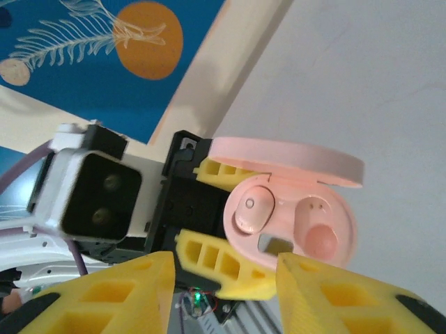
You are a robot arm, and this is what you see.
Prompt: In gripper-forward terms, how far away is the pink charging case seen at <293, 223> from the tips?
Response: around 1.0 inches

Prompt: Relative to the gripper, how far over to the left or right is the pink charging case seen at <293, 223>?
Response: 1.2 inches right

